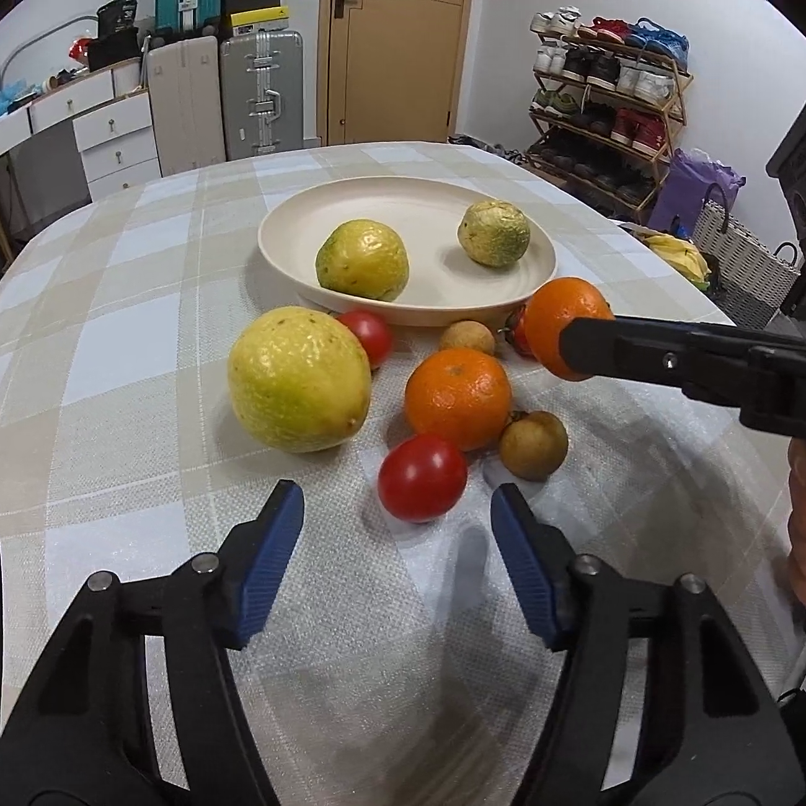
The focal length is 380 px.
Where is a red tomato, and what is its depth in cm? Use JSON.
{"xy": [422, 476], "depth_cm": 11.5}
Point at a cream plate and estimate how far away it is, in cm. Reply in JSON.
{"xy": [407, 205], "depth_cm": 29.7}
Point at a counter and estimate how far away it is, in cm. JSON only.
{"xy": [97, 348], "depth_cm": 17.7}
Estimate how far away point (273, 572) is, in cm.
8.5
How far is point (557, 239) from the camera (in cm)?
30.3
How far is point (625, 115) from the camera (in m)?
0.978
